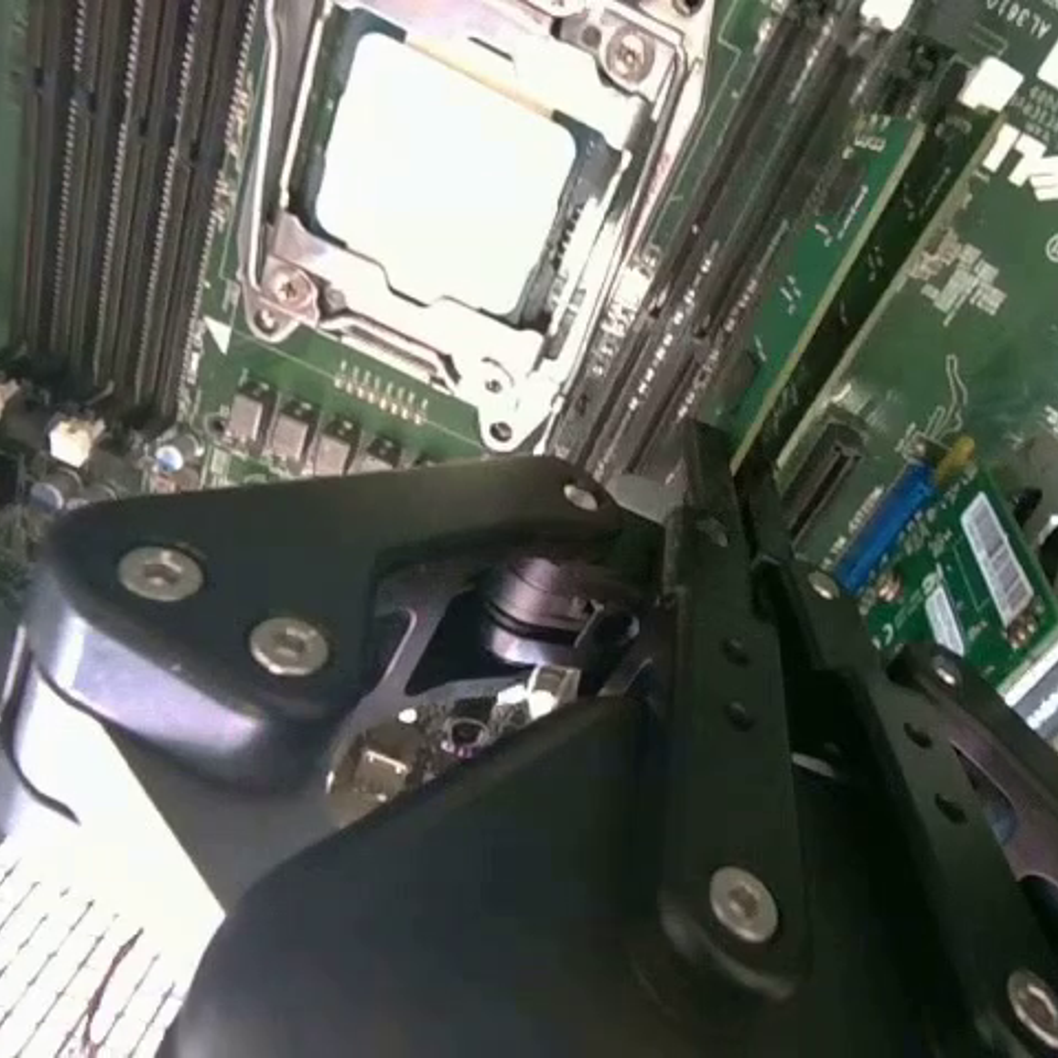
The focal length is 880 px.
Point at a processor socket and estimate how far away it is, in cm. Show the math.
Location: (468, 164)
Opposite edges: (251, 183), (633, 237)
Size in the image = sqrt((633 - 251)**2 + (237 - 183)**2) = 386 px
True size ~ 7.7 cm
Depth = focal length * true size / size in the image = 880 * 7.7 / 386 = 17.6 cm
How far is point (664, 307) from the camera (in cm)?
17.8
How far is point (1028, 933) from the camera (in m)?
0.074
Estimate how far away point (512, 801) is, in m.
0.074
